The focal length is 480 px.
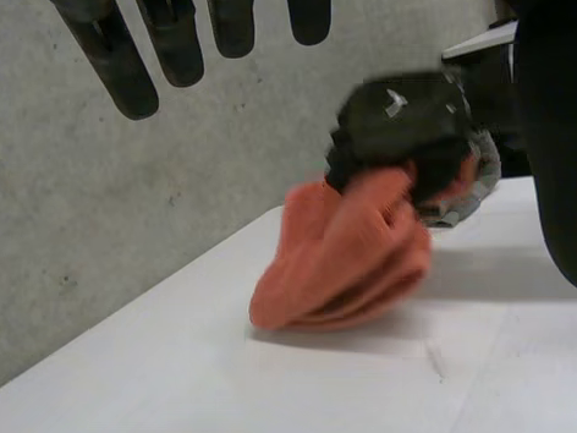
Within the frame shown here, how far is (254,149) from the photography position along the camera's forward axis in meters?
0.952

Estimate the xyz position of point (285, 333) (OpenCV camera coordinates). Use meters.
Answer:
(-0.003, 0.118, 0.485)

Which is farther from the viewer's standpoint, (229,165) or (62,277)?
(229,165)

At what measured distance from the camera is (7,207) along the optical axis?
624mm

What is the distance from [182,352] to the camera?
0.521 meters

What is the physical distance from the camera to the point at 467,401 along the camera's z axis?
0.317m

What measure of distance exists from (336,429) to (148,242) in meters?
0.513

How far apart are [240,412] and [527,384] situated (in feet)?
0.725

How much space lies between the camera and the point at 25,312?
24.86 inches

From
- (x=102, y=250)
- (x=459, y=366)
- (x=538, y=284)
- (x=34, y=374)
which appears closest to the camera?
(x=459, y=366)

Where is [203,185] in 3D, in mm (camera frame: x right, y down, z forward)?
(-147, -54, 853)

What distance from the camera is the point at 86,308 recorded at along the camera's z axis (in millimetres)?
689

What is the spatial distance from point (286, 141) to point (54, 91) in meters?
0.468

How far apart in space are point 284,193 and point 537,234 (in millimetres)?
585

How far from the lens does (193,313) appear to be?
61.1 cm

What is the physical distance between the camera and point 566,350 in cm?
32.8

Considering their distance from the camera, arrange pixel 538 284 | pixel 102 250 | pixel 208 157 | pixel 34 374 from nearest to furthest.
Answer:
pixel 538 284 → pixel 34 374 → pixel 102 250 → pixel 208 157

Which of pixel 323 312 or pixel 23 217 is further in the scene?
pixel 23 217

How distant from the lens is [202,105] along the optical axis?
0.859m

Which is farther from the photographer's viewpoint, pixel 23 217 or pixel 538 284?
pixel 23 217

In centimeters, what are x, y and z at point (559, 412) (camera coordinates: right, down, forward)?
(16.7, 12.2, 28.1)

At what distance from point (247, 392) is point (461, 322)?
0.636 ft

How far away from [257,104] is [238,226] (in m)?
0.248
